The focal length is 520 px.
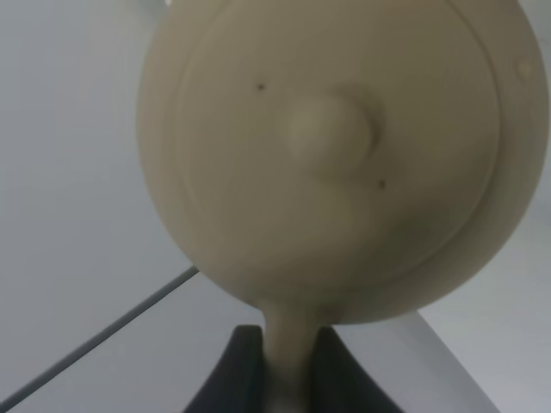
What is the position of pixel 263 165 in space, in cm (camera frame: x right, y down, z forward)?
(-0.2, -0.7, 9.1)

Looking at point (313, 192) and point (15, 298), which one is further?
point (15, 298)

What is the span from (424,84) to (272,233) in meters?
0.04

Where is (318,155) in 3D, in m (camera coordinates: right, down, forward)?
(0.007, -0.008, 0.088)

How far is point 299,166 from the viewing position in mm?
90

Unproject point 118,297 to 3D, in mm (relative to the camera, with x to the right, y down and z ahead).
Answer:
(-82, 48, 277)

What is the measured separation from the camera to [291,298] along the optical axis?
9.6 cm

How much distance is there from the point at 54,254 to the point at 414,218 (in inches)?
8.95

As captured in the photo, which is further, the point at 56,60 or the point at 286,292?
the point at 56,60

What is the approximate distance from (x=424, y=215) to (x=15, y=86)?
22.7cm

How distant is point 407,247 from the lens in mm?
94

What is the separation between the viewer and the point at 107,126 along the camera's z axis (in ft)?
0.84

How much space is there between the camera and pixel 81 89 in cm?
25.1

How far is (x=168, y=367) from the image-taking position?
27.8 centimetres

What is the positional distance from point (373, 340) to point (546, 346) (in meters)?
0.08

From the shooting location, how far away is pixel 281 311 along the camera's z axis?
97 mm

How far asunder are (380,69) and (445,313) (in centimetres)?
19.7

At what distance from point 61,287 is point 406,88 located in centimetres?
23.7

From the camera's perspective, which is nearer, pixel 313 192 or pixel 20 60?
pixel 313 192

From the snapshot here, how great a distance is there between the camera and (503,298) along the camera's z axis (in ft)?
0.82

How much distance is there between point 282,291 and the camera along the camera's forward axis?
96 mm
